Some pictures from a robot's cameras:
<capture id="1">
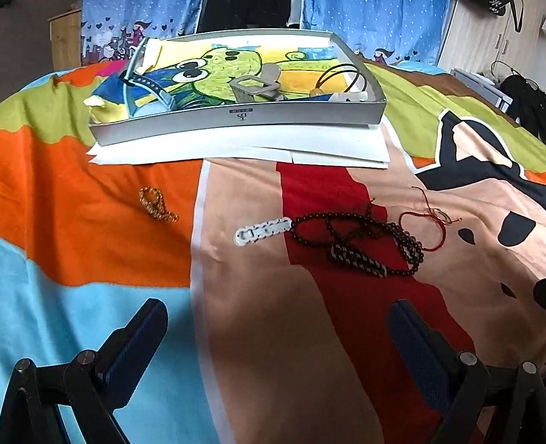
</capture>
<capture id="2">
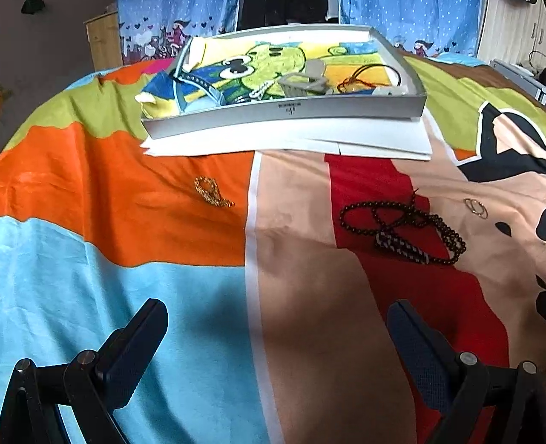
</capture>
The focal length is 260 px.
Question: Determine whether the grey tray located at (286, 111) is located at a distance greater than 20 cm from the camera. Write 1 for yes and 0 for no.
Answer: 1

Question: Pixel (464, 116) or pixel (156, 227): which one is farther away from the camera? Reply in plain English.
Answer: It's pixel (464, 116).

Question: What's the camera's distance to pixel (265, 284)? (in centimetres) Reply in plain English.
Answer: 17 cm or so.

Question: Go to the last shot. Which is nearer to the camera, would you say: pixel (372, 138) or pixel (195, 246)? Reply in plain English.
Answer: Going with pixel (195, 246).

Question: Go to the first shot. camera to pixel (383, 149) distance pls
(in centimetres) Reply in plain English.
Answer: That's 29 cm.

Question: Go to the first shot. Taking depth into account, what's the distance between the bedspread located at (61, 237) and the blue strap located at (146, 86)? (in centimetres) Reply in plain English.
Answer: The distance is about 17 cm.

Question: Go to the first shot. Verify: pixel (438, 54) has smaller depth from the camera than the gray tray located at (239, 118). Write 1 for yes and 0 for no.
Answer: 0

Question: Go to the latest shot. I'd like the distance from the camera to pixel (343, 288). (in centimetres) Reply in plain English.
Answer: Approximately 16 cm.

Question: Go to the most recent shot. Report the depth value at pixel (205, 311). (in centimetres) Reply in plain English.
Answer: It's roughly 15 cm from the lens.

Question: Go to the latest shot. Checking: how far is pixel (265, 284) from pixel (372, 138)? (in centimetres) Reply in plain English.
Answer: About 21 cm.

